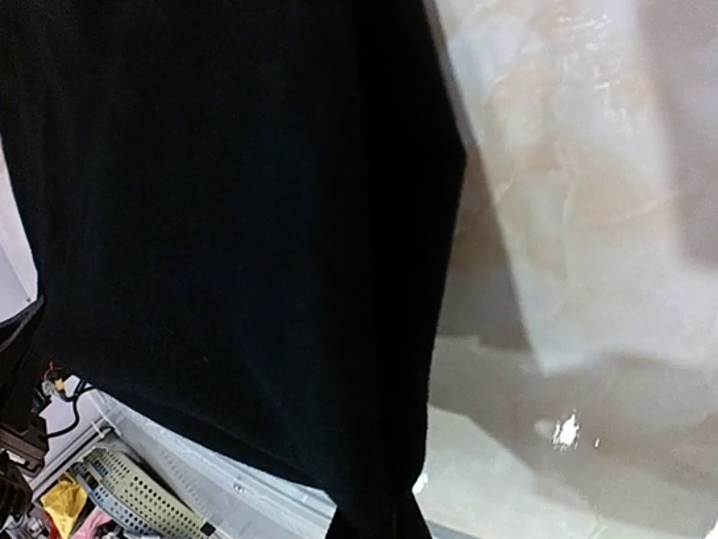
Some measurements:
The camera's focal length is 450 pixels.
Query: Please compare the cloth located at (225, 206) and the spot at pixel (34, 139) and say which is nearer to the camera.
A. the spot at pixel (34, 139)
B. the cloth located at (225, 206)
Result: B. the cloth located at (225, 206)
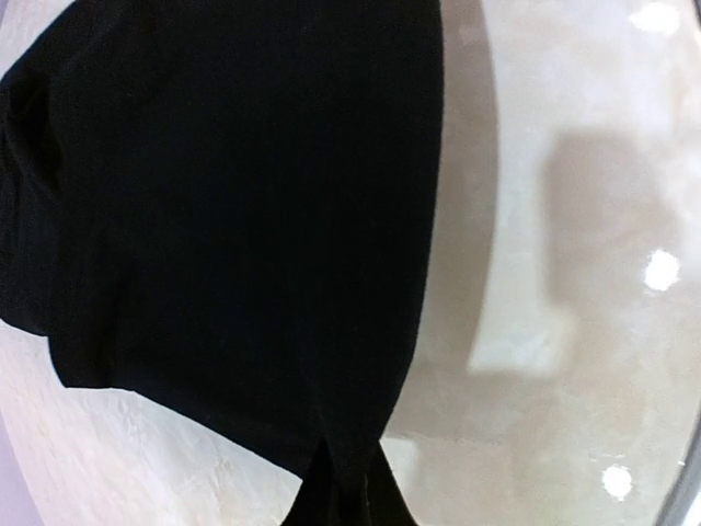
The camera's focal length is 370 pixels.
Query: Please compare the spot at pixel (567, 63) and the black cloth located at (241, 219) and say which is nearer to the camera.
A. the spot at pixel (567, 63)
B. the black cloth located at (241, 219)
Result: A. the spot at pixel (567, 63)
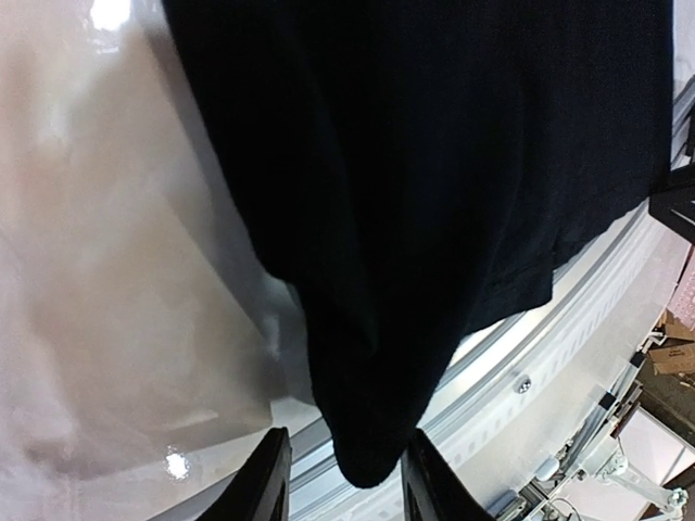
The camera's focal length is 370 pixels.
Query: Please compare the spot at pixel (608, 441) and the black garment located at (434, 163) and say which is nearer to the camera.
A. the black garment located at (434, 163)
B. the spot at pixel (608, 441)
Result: A. the black garment located at (434, 163)
